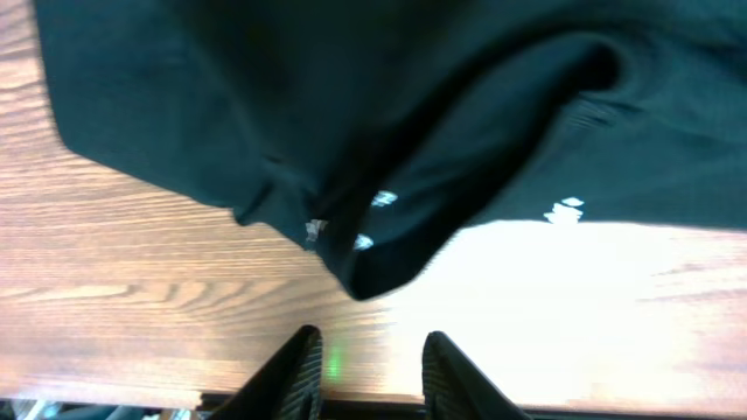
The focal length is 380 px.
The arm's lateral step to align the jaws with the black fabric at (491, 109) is 0.040 meters right.
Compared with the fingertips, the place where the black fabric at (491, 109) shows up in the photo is higher.
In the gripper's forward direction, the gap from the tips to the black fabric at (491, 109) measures 0.060 meters.
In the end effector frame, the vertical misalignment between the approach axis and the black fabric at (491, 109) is 0.047 meters up.
